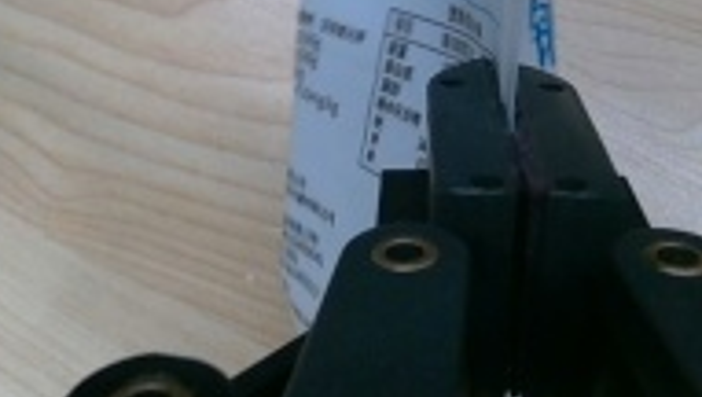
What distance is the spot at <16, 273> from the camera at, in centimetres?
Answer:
22.8 cm
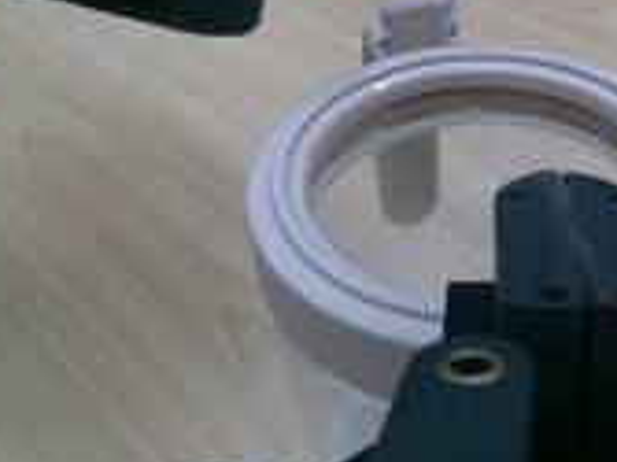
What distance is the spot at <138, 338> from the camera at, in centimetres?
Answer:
24.2 cm
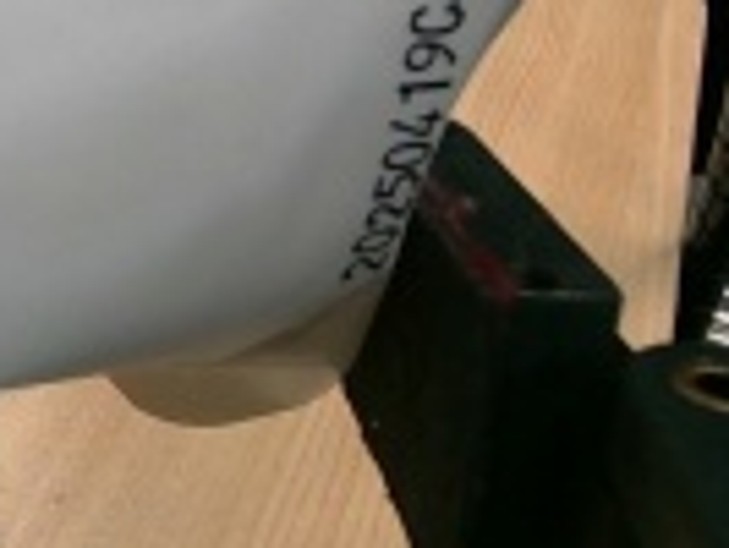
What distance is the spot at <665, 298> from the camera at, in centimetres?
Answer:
28.3 cm
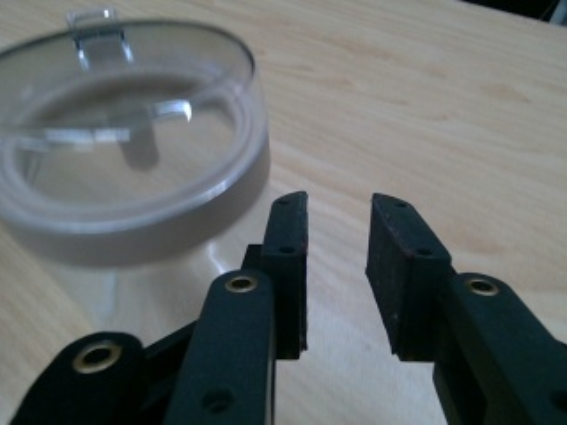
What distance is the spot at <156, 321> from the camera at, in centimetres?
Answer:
17.2 cm
